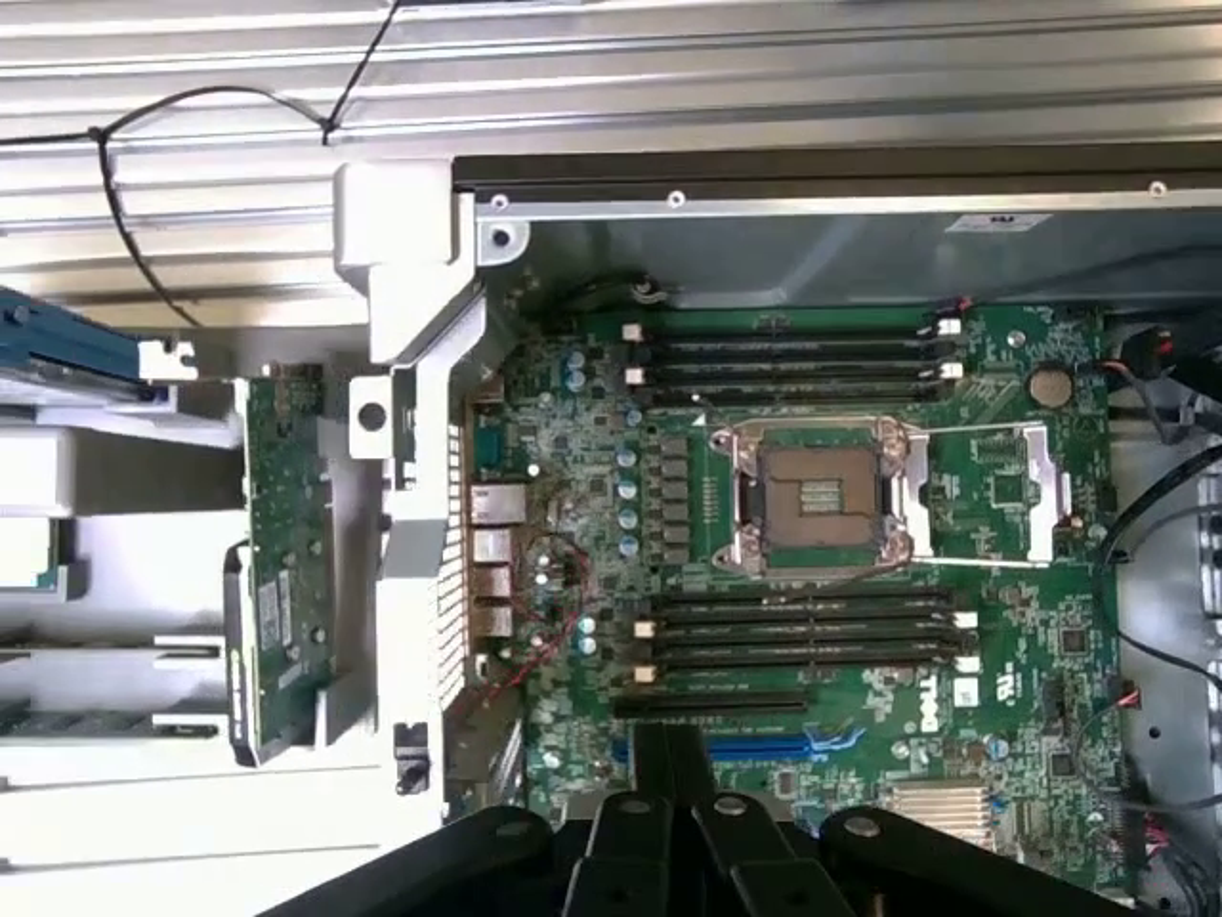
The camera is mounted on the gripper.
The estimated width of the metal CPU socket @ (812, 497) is 5.7 cm.
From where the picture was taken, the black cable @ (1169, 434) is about 37.2 cm away.
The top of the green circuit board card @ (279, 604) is 8.8 cm above the table.
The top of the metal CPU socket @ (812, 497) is 1.7 cm above the table.
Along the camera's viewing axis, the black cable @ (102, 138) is 38.2 cm out.
